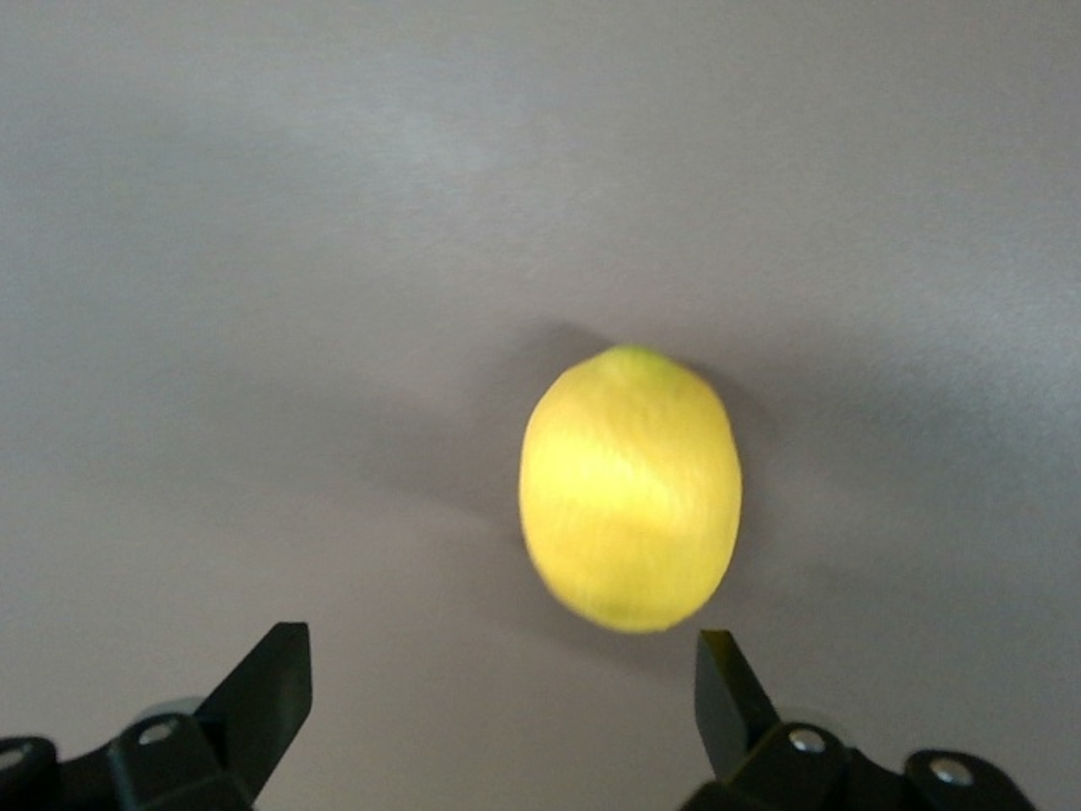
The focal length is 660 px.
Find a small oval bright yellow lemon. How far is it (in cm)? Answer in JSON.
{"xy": [629, 485], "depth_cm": 15.8}
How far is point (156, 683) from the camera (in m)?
0.270
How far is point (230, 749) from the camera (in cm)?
11.5
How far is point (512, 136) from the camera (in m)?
0.205
